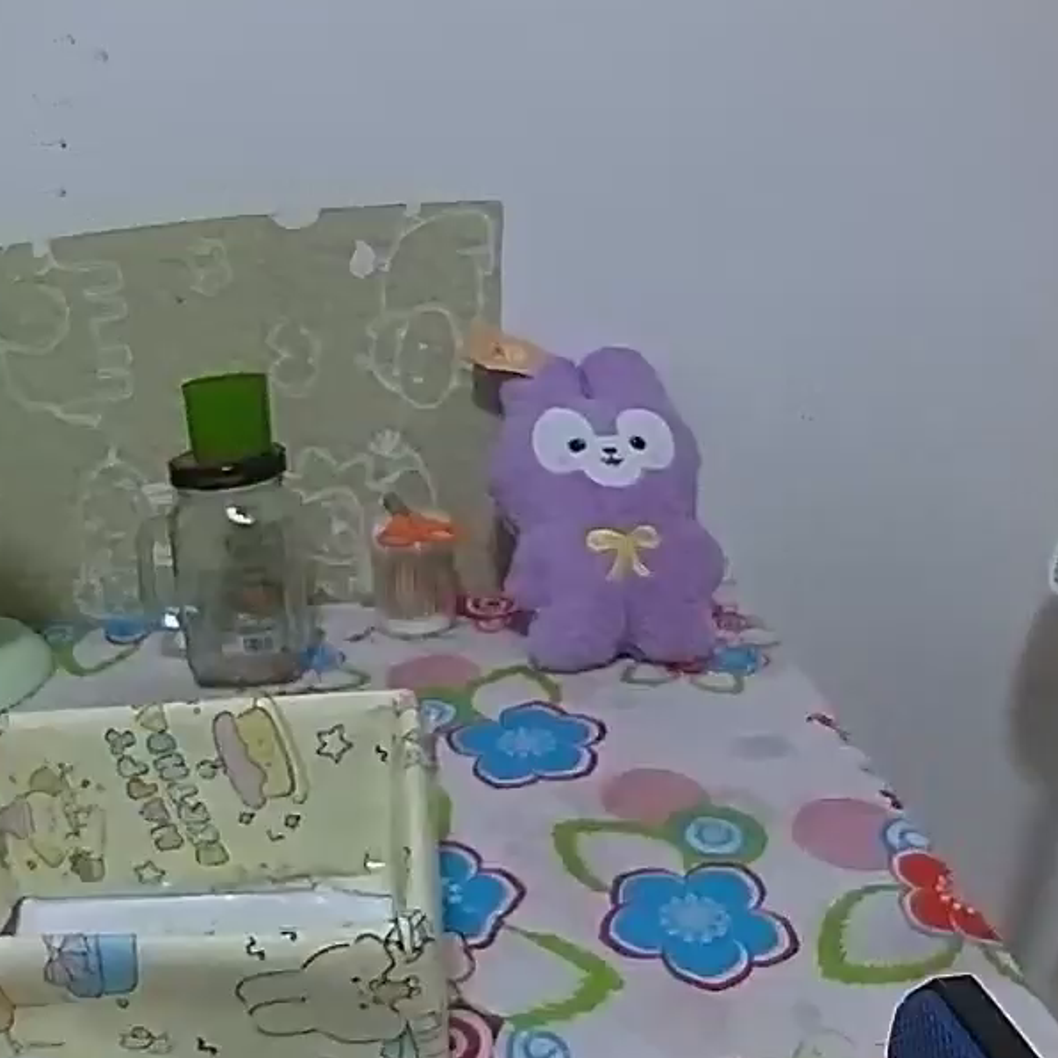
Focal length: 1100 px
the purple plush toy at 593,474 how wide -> 11.9 cm
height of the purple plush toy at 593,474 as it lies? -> 15.2 cm
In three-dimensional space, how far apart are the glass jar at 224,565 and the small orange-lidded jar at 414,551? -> 12.7 cm
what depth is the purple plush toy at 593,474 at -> 66.5 cm
